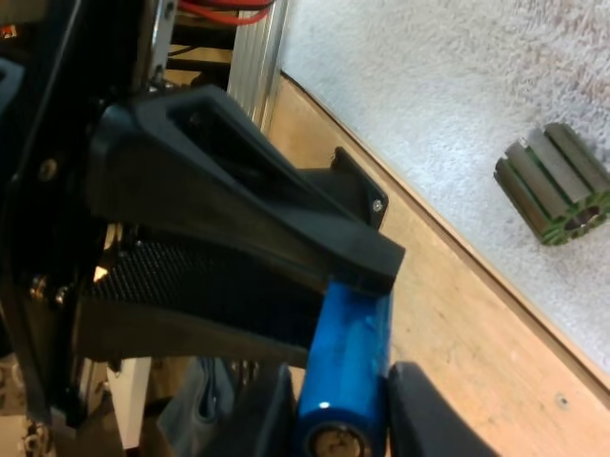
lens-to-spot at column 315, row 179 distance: 42 cm.
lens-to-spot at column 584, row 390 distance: 28 cm.
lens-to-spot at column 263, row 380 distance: 10 cm.
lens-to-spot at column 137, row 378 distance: 129 cm.
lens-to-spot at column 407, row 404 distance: 9 cm.
